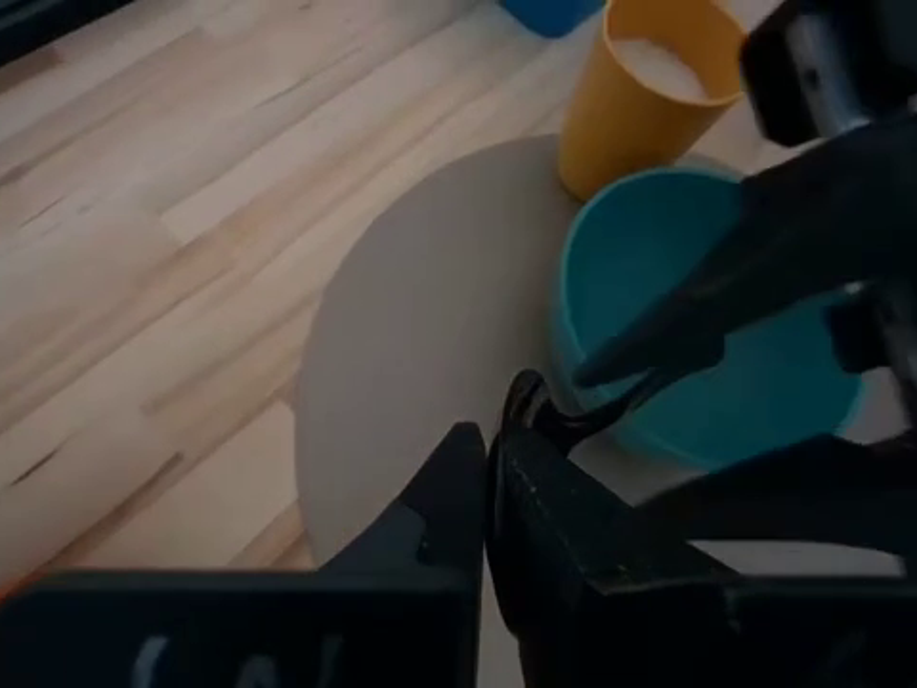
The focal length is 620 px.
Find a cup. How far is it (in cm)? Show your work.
Pixel: (635, 125)
Edge pixels: (582, 76), (711, 124)
Span in the image = √((711 − 582)² + (124 − 76)²) = 138 px
Actual span ≈ 6.6 cm
Depth = focal length × actual span ÷ span in the image = 620 × 6.6 ÷ 138 = 29.7 cm
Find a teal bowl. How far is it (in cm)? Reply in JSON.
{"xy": [774, 398], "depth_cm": 30.1}
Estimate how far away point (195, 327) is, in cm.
30.6
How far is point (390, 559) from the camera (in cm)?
6.1
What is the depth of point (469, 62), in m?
0.410
